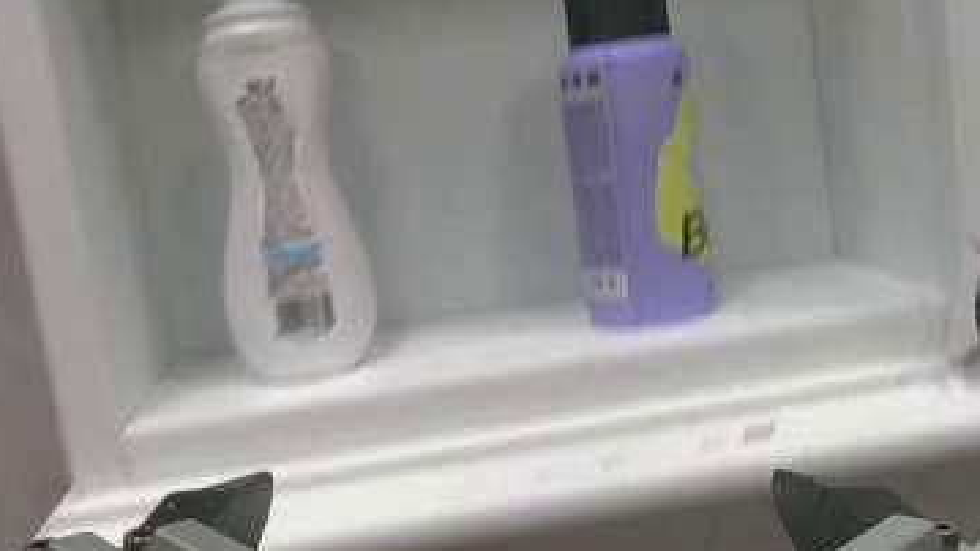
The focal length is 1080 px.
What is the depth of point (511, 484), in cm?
30.7
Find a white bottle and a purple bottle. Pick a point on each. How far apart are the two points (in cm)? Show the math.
White bottle: pixel (274, 165), depth ≈ 33.8 cm
Purple bottle: pixel (631, 148), depth ≈ 34.4 cm
Difference in the image plane ≈ 11.3 cm
Depth difference = 34.4 - 33.8 = 0.6 cm
Distance = √(difference in the image plane² + depth difference²) = √(11.3² + 0.6²) = 11.3 cm
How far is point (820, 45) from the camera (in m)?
0.41
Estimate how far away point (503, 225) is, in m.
0.41
